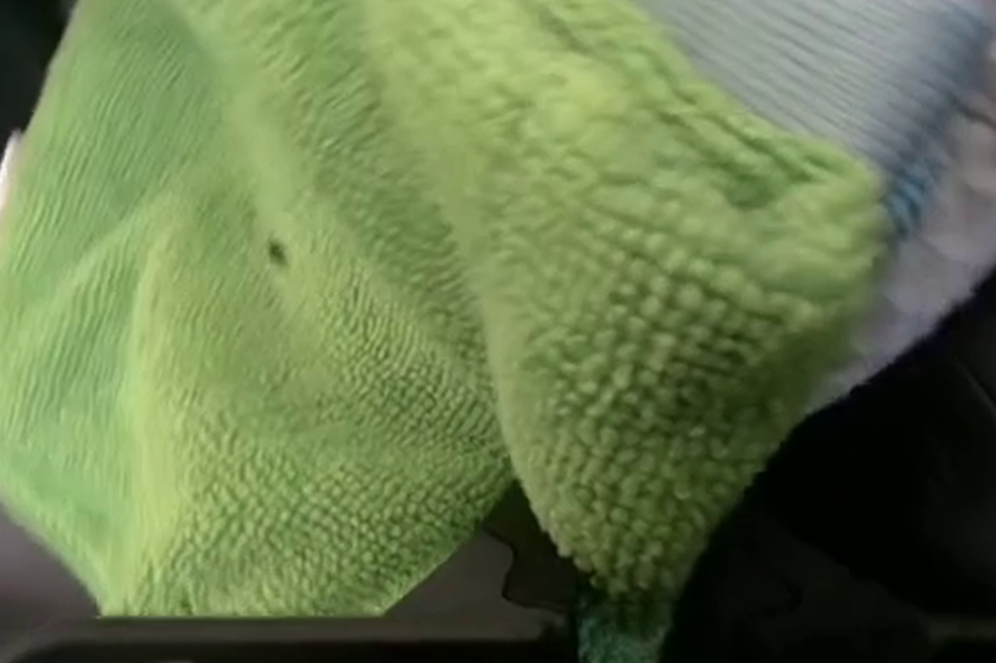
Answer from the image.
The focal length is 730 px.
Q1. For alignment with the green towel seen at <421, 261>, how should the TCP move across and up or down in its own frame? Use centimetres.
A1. Left by 2.7cm, up by 2.9cm.

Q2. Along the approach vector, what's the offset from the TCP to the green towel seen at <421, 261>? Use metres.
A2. 0.007m.

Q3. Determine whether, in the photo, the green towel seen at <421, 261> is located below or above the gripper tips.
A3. Above.

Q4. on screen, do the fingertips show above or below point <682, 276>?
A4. Below.

